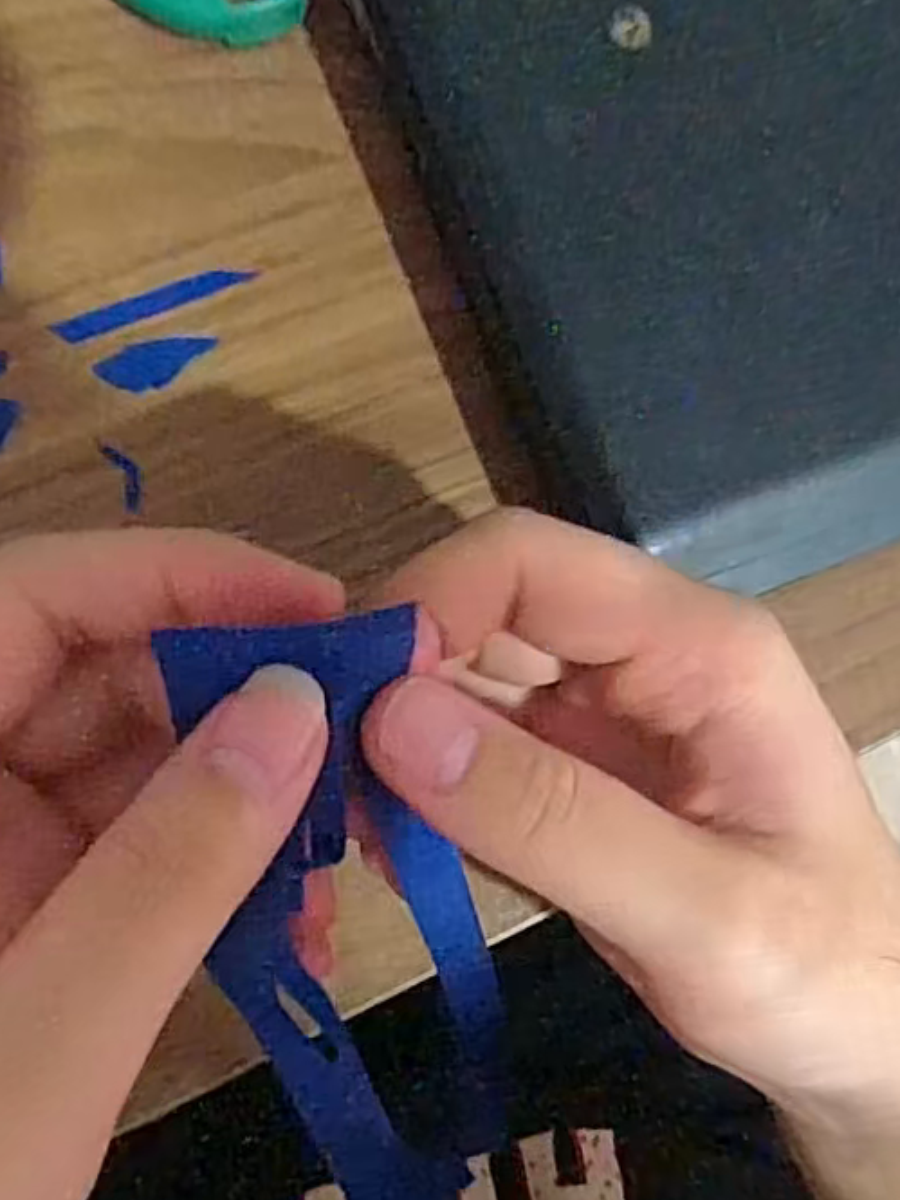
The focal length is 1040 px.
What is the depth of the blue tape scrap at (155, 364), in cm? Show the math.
Edges: (93, 371), (216, 347)
Real size ≈ 2.9 cm
Size in the image = √((216 - 93)² + (371 - 347)²) = 125 px
Distance = focal length × real size / size in the image = 1040 × 2.9 / 125 = 24.1 cm
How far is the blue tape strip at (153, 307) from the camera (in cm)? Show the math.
Edges: (58, 337), (249, 271)
Real size ≈ 4.7 cm
Size in the image = √((249 - 58)² + (337 - 271)²) = 202 px
Distance = focal length × real size / size in the image = 1040 × 4.7 / 202 = 24.2 cm
